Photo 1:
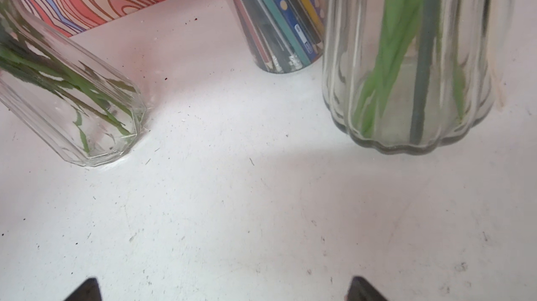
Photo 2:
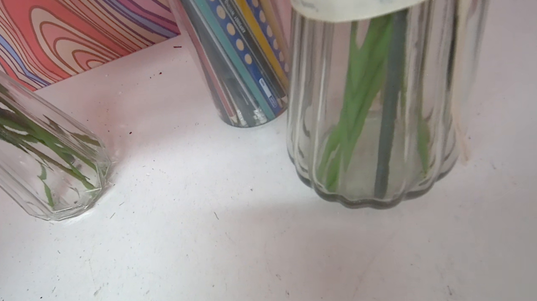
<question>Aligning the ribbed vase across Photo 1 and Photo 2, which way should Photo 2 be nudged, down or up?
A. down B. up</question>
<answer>B.</answer>
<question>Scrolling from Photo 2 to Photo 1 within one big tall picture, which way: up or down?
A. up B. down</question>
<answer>B.</answer>
